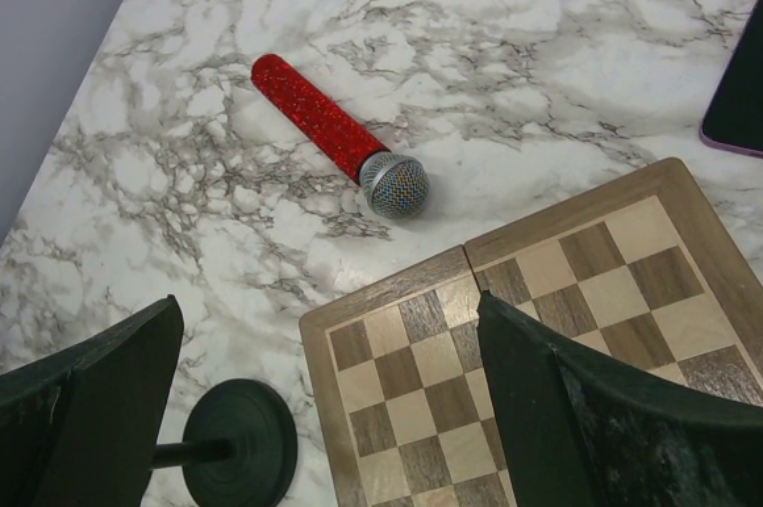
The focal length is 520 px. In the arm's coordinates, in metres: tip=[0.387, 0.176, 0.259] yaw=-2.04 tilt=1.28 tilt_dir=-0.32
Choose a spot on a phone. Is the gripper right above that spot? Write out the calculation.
Phone: at (733, 126)
Spot straight below the gripper: (503, 382)
Offset right in the picture ~ 0.164 m
Offset up in the picture ~ 0.144 m
Picture right, in the arm's axes = (cos(yaw), sin(yaw)) = (cos(-2.04), sin(-2.04)) = (-0.452, -0.892)
Picture up, in the arm's axes = (-sin(yaw), cos(yaw)) = (0.892, -0.452)
Move = offset right * picture right + offset up * picture up = 0.164 * (-0.452, -0.892) + 0.144 * (0.892, -0.452) = (0.054, -0.211) m
Target = tip + move = (0.387, 0.176) + (0.054, -0.211) = (0.441, -0.035) m
Distance to move = sqrt(0.054**2 + (-0.211)**2) = 0.218 m
Lined up (within 0.02 m)? 0.218 >= 0.02, so no
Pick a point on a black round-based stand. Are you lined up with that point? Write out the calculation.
Black round-based stand: at (236, 453)
Spot straight below the gripper: (503, 382)
Offset right in the picture ~ -0.210 m
Offset up in the picture ~ -0.044 m
Picture right, in the arm's axes = (cos(yaw), sin(yaw)) = (cos(-2.04), sin(-2.04)) = (-0.452, -0.892)
Picture up, in the arm's axes = (-sin(yaw), cos(yaw)) = (0.892, -0.452)
Move = offset right * picture right + offset up * picture up = -0.210 * (-0.452, -0.892) + (-0.044) * (0.892, -0.452) = (0.056, 0.207) m
Target = tip + move = (0.387, 0.176) + (0.056, 0.207) = (0.443, 0.383) m
Distance to move = sqrt(0.056**2 + 0.207**2) = 0.214 m
Lined up (within 0.02 m)? 0.214 >= 0.02, so no
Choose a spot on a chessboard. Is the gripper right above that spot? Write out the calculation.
Chessboard: at (630, 267)
Spot straight below the gripper: (503, 382)
Offset right in the picture ~ 0.090 m
Offset up in the picture ~ 0.060 m
Picture right, in the arm's axes = (cos(yaw), sin(yaw)) = (cos(-2.04), sin(-2.04)) = (-0.452, -0.892)
Picture up, in the arm's axes = (-sin(yaw), cos(yaw)) = (0.892, -0.452)
Move = offset right * picture right + offset up * picture up = 0.090 * (-0.452, -0.892) + 0.060 * (0.892, -0.452) = (0.013, -0.107) m
Target = tip + move = (0.387, 0.176) + (0.013, -0.107) = (0.400, 0.069) m
Distance to move = sqrt(0.013**2 + (-0.107)**2) = 0.108 m
Lined up (within 0.02 m)? 0.108 >= 0.02, so no
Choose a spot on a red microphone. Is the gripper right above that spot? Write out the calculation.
Red microphone: at (393, 179)
Spot straight below the gripper: (503, 382)
Offset right in the picture ~ -0.051 m
Offset up in the picture ~ 0.142 m
Picture right, in the arm's axes = (cos(yaw), sin(yaw)) = (cos(-2.04), sin(-2.04)) = (-0.452, -0.892)
Picture up, in the arm's axes = (-sin(yaw), cos(yaw)) = (0.892, -0.452)
Move = offset right * picture right + offset up * picture up = -0.051 * (-0.452, -0.892) + 0.142 * (0.892, -0.452) = (0.150, -0.019) m
Target = tip + move = (0.387, 0.176) + (0.150, -0.019) = (0.537, 0.157) m
Distance to move = sqrt(0.150**2 + (-0.019)**2) = 0.151 m
Lined up (within 0.02 m)? 0.151 >= 0.02, so no
